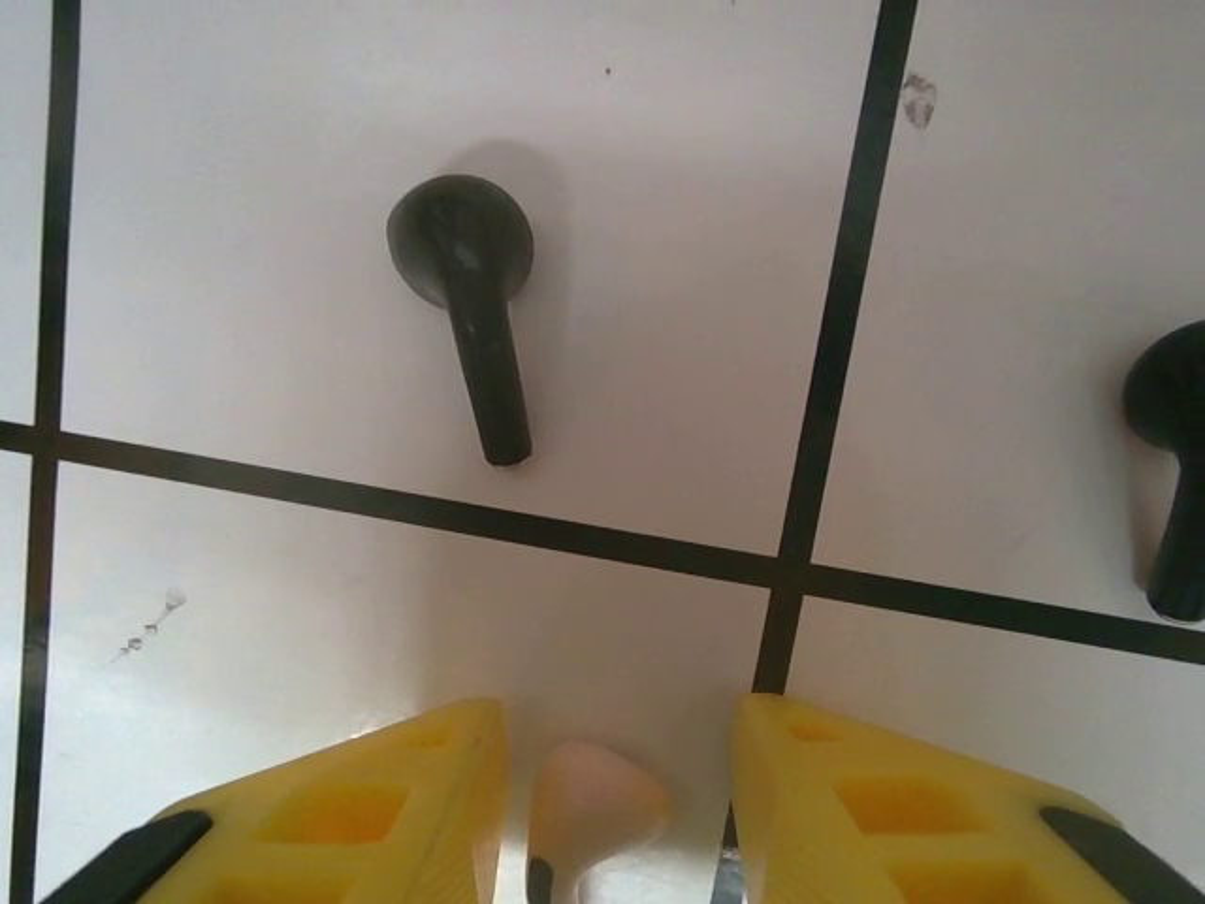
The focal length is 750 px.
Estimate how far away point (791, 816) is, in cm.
6.6
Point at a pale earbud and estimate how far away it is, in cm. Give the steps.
Location: (595, 801)
Opposite edges: (531, 852), (635, 765)
Span in pixels = sqrt((635 - 531)^2 + (852 - 765)^2) = 136 px
Physical span: about 1.6 cm
Depth = focal length * physical span / span in pixels = 750 * 1.6 / 136 = 8.8 cm
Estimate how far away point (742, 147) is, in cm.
8.5
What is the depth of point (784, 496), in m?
0.089
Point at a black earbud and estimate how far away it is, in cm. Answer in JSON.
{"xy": [469, 302], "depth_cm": 8.2}
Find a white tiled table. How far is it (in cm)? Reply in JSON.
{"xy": [245, 601], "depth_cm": 9.9}
